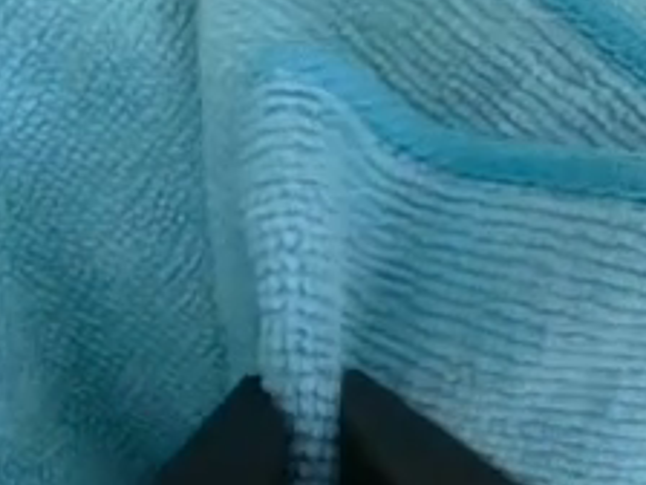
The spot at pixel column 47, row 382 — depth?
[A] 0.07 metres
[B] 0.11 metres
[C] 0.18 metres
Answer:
B
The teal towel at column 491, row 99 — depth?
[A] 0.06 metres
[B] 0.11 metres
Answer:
B
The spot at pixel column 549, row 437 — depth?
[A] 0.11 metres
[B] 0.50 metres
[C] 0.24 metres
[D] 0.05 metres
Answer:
A
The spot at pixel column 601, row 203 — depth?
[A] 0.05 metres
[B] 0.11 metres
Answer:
B
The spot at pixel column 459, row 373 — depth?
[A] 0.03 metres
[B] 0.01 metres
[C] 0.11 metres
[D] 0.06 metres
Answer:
C
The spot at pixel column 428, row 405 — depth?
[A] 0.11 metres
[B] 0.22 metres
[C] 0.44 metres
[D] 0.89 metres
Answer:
A
